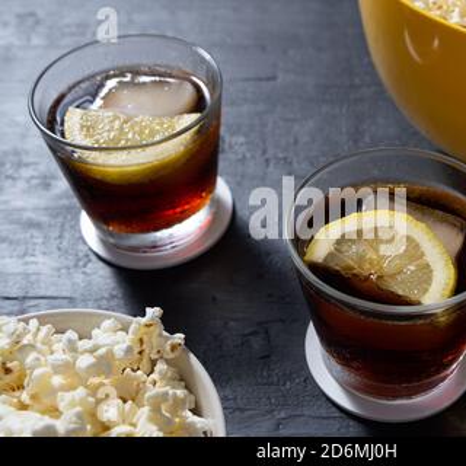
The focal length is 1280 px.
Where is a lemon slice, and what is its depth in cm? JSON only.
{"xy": [386, 255], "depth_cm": 53.6}
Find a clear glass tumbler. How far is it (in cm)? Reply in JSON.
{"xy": [385, 326], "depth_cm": 50.7}
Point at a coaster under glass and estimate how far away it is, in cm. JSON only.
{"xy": [396, 405], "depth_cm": 54.4}
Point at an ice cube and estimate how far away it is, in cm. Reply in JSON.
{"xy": [147, 96], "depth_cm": 60.7}
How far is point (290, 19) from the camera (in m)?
0.74
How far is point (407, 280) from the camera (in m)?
0.53
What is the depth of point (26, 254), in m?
0.60
